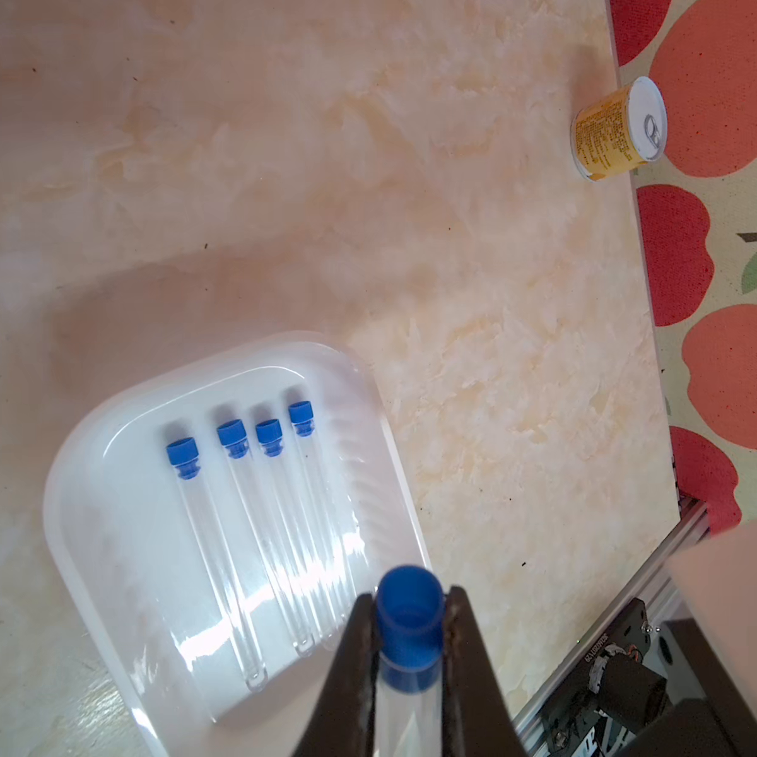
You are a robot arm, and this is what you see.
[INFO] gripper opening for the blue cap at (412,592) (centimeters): 1.2
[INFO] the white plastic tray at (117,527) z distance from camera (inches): 9.3
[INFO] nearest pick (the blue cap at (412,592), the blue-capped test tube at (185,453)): blue cap
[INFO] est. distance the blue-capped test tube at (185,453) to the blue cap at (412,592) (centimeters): 20.3
